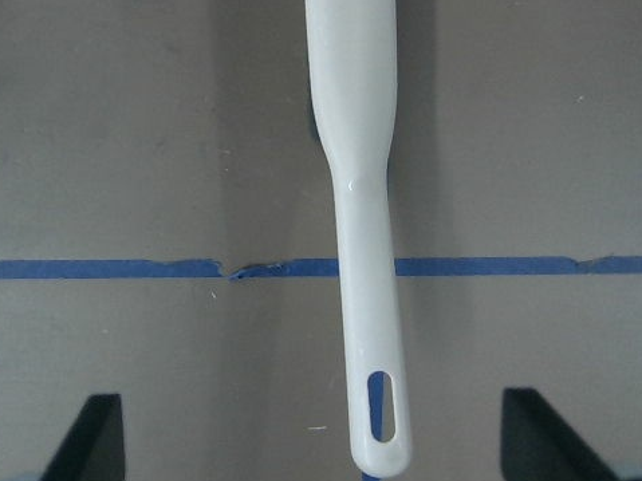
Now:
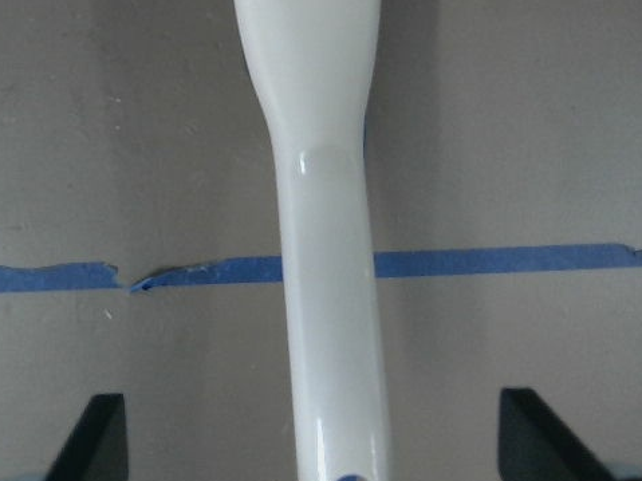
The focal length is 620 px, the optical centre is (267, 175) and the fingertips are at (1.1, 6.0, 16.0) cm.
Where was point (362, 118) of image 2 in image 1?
[386, 166]
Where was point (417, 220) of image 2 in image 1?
[423, 237]
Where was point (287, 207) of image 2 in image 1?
[342, 219]
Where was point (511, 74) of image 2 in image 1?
[485, 139]
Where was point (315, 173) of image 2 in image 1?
[360, 196]
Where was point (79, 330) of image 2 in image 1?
[193, 305]
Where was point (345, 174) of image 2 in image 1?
[377, 202]
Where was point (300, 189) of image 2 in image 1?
[351, 206]
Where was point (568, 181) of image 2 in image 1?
[527, 212]
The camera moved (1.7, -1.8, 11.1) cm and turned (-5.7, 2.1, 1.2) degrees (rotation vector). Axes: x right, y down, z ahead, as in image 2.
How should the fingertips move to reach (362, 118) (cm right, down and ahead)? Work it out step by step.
Same point in image 1: (386, 166)
Lens distortion: small, but there's too little parallax to triangulate reliably
Depth ~ 16.0 cm
Right of the camera = (x - centre x) * depth / focal length = (362 - 267) * 16.0 / 620 = 2.5 cm
Down from the camera = (y - centre y) * depth / focal length = (118 - 175) * 16.0 / 620 = -1.5 cm
From the fingertips = (right, down, depth) - fingertips = (2.5, -1.5, 16.0) - (1.1, 6.0, 16.0) = (1.4, -7.5, 0.0) cm
Is that point where the fingertips would close? no
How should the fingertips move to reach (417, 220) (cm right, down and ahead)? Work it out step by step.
Same point in image 1: (423, 237)
Lens distortion: small
Corrected for the turn = (423, 237) rotated by (5.7, -2.1, -1.2) degrees = (399, 172)
Parallax in y = 172 - 220 = -48 px
Pixels from centre = 172 - 175 = -3 px
Depth = (focal length * move down - pixels from centre * move ahead) / parallax = (620 * (-1.8) - (-3) * 11.1) / (-48) = (-1116 - (-33.3)) / (-48) = -1082.7 / (-48) = 22.6 cm
Right of the camera = (x - centre x) * depth / focal length = (417 - 267) * 22.6 / 620 = 5.5 cm
Down from the camera = (y - centre y) * depth / focal length = (220 - 175) * 22.6 / 620 = 1.6 cm
From the fingertips = (right, down, depth) - fingertips = (5.5, 1.6, 22.6) - (1.1, 6.0, 16.0) = (4.4, -4.4, 6.6) cm
Is that point where the fingertips would close? no
